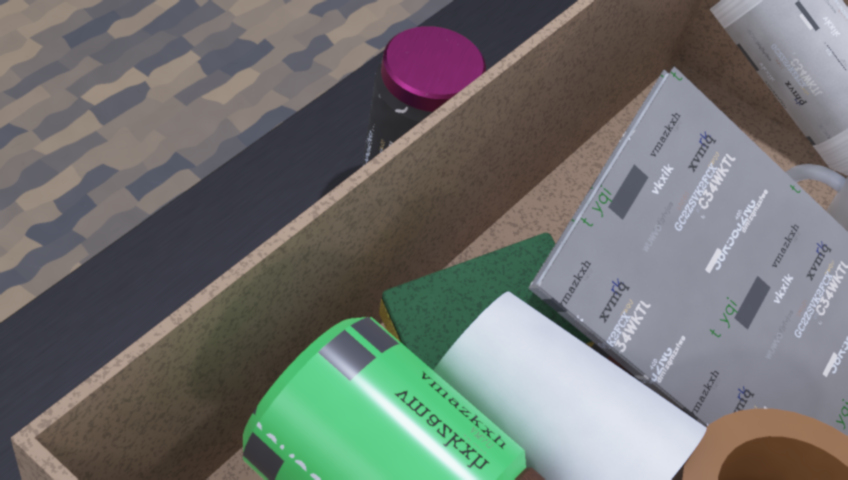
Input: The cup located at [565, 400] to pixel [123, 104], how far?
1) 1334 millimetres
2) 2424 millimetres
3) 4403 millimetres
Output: 1
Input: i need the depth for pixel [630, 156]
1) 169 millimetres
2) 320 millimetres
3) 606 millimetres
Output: 3
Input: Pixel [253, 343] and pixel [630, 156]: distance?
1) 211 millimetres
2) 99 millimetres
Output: 1
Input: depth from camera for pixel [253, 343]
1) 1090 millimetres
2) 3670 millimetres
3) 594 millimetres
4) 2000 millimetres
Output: 3
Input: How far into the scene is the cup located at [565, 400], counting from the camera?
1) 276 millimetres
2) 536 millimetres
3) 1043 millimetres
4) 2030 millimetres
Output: 2
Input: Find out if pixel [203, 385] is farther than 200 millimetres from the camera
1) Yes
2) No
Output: 1
